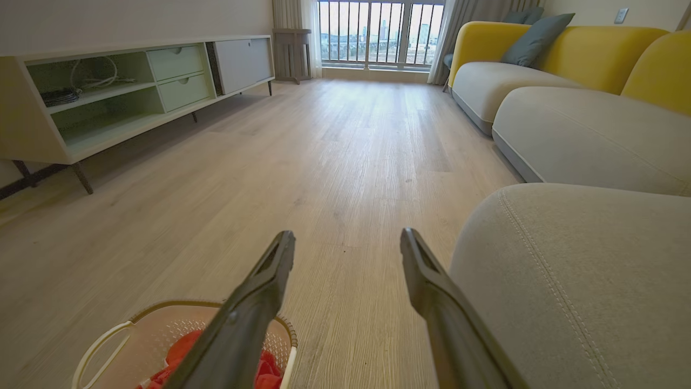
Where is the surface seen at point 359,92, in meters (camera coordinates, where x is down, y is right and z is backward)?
(-1.067, 0.153, -2.789)

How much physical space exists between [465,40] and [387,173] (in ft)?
6.516

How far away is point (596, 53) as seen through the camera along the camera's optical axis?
1452mm

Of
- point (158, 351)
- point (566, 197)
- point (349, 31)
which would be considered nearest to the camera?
point (566, 197)

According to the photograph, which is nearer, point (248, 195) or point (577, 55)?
point (248, 195)

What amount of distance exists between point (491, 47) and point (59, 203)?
121.73 inches

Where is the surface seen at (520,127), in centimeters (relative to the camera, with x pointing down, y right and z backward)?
(-29.8, 78.3, -117.4)

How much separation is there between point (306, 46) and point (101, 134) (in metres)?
2.643

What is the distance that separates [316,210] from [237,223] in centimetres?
27.6

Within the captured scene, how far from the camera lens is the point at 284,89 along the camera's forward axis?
2.842m

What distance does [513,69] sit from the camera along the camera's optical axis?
69.74 inches

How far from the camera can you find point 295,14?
2971 mm

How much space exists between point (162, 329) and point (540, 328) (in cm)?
55.7

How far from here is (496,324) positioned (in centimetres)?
33.4

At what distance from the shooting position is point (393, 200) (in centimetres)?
104.6

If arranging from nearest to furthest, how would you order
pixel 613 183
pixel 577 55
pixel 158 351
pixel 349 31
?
1. pixel 158 351
2. pixel 613 183
3. pixel 577 55
4. pixel 349 31

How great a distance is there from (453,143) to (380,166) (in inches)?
21.88

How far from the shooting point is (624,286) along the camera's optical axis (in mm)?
247

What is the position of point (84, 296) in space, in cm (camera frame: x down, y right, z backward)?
(26.2, -66.6, -65.6)

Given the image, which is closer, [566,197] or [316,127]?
[566,197]

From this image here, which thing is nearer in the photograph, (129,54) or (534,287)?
(534,287)

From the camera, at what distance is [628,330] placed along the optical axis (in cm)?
21.5

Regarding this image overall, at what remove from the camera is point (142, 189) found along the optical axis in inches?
43.64
